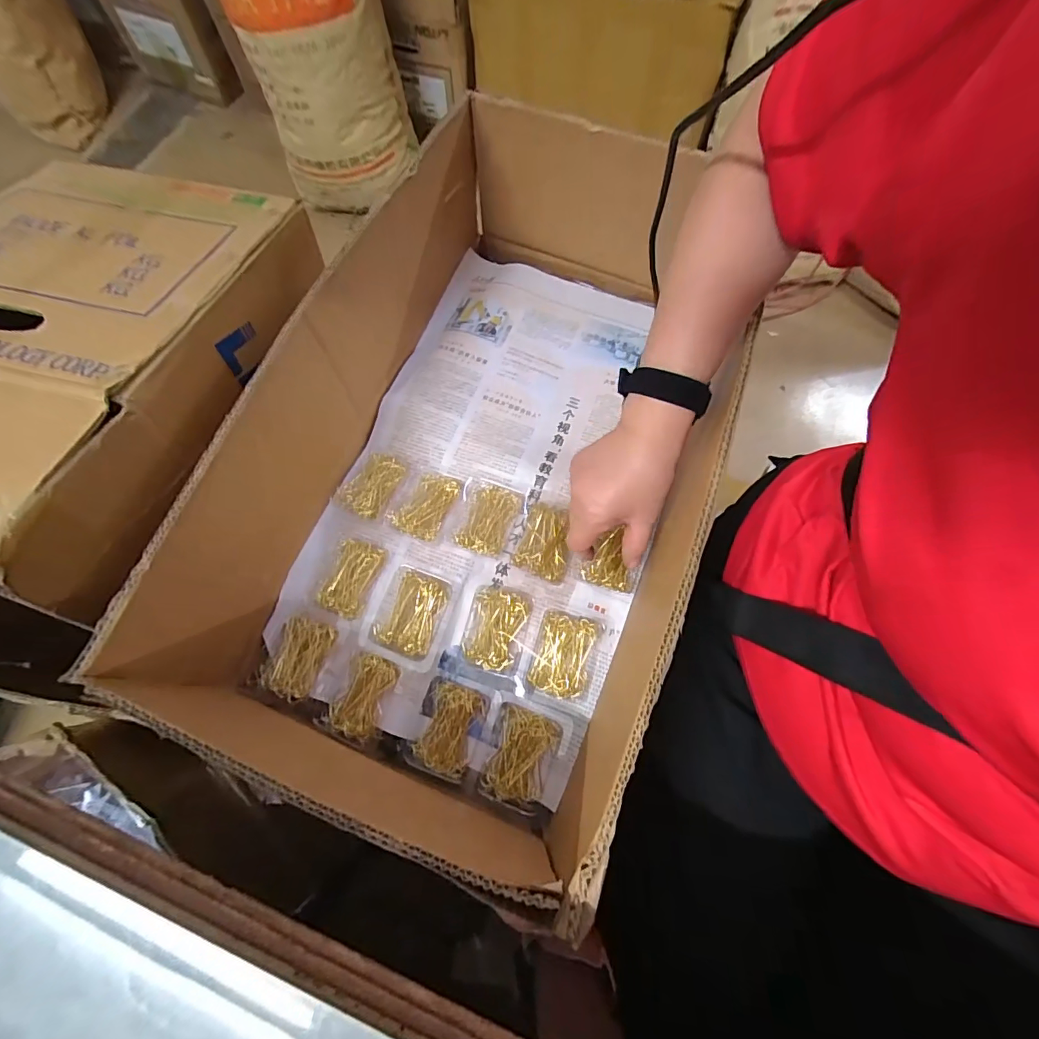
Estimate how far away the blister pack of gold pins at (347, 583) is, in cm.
43.5
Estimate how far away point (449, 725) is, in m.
0.40
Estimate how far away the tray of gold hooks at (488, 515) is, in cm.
45.7
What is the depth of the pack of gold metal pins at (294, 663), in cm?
41.3
